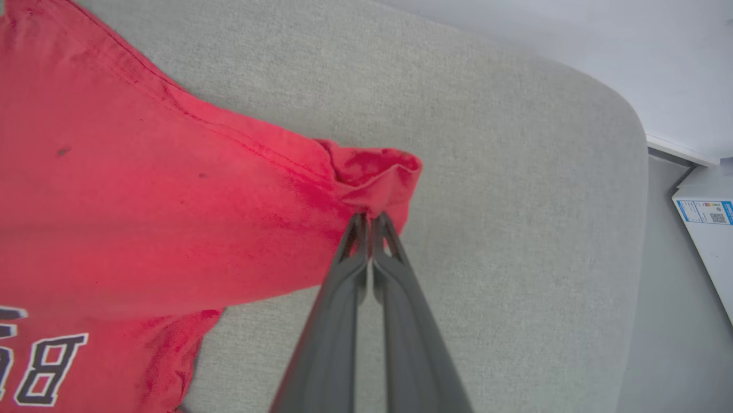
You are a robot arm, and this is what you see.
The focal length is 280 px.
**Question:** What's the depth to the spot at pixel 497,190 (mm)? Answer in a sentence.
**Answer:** The spot at pixel 497,190 appears at a camera distance of 250 mm.

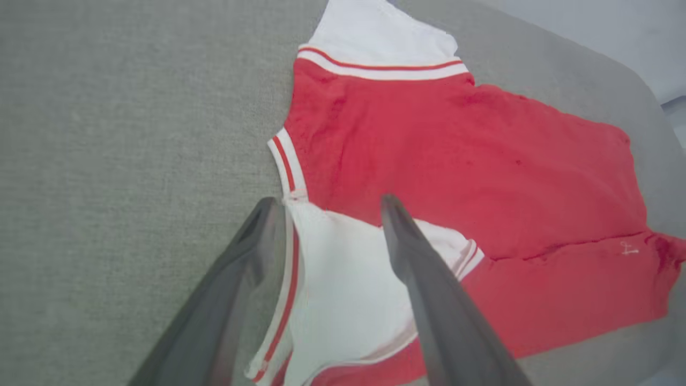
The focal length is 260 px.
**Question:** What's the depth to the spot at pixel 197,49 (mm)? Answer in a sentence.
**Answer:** The spot at pixel 197,49 appears at a camera distance of 197 mm.

